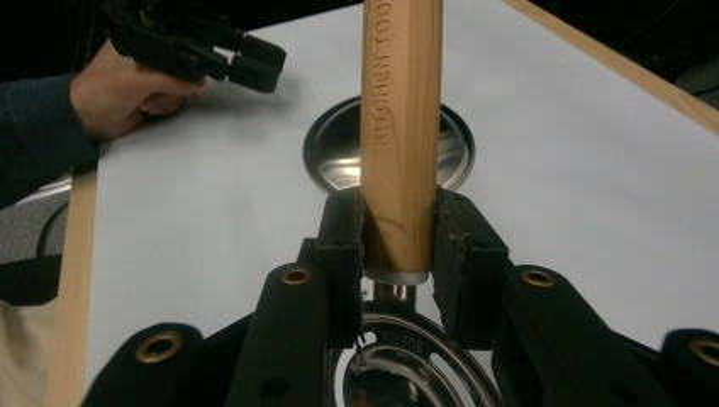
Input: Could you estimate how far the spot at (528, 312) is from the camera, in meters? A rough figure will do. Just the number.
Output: 0.06
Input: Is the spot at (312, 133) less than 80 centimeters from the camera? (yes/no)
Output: yes
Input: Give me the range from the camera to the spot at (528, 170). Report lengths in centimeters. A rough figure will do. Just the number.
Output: 30
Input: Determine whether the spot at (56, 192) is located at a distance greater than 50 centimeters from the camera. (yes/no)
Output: yes
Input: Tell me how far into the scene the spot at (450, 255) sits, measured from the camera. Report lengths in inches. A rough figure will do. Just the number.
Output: 3
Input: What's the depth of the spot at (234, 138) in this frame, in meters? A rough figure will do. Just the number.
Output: 0.35
